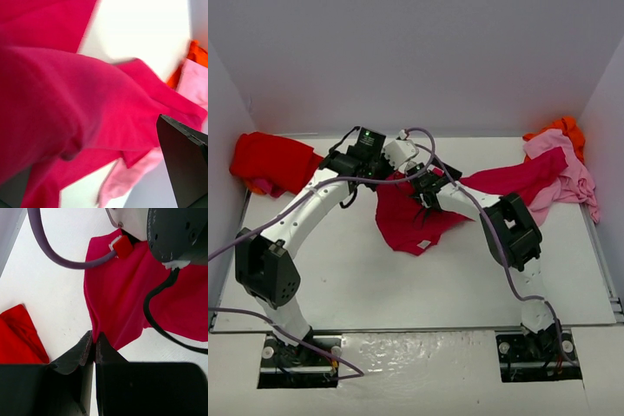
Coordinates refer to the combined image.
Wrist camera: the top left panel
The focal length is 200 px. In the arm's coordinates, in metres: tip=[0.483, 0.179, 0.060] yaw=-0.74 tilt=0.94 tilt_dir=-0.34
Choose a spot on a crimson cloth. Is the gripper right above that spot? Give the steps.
Crimson cloth: at (30, 87)
Where the gripper would land: (75, 107)
Offset right in the image ≈ -0.032 m
Offset up in the image ≈ 0.032 m
Image right, in the arm's axes = (cos(yaw), sin(yaw)) = (cos(-0.74), sin(-0.74)) = (0.738, -0.674)
Image up, in the arm's axes = (-sin(yaw), cos(yaw)) = (0.674, 0.738)
Move = offset right × image right + offset up × image up = -0.032 × (0.738, -0.674) + 0.032 × (0.674, 0.738) = (-0.002, 0.045) m
Target = tip + move = (0.483, 0.179) + (-0.002, 0.045) = (0.481, 0.224) m
Length of the move = √((-0.002)² + 0.045²) = 0.045 m
Lined up (within 0.02 m)? 0.045 ≥ 0.02, so no
